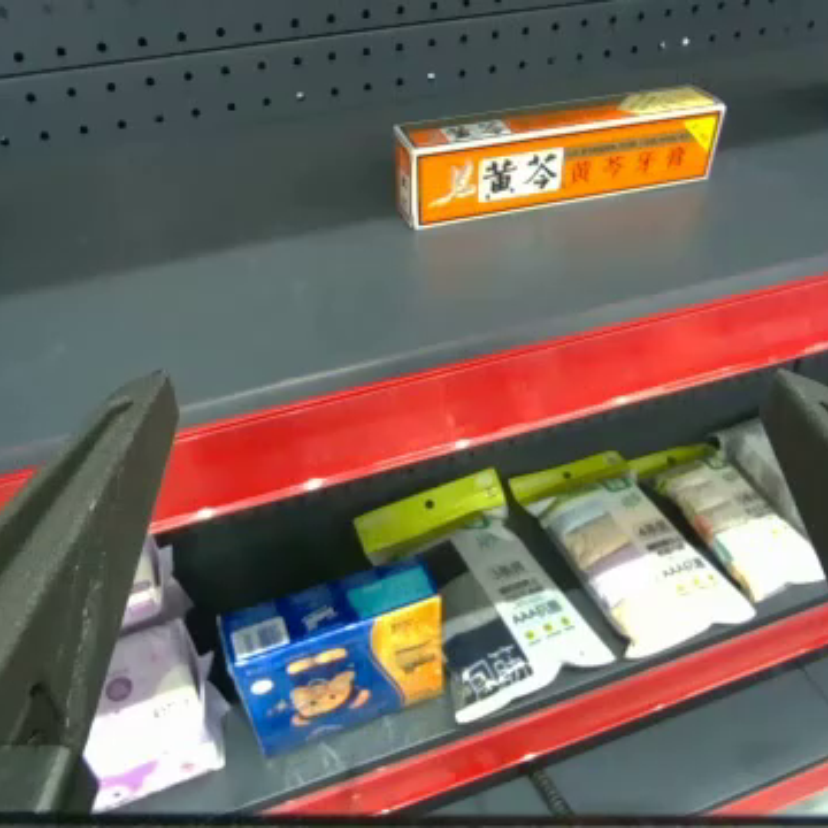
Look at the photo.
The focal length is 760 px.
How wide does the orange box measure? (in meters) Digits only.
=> 0.054
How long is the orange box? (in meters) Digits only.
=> 0.192
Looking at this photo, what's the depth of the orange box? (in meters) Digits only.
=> 0.413
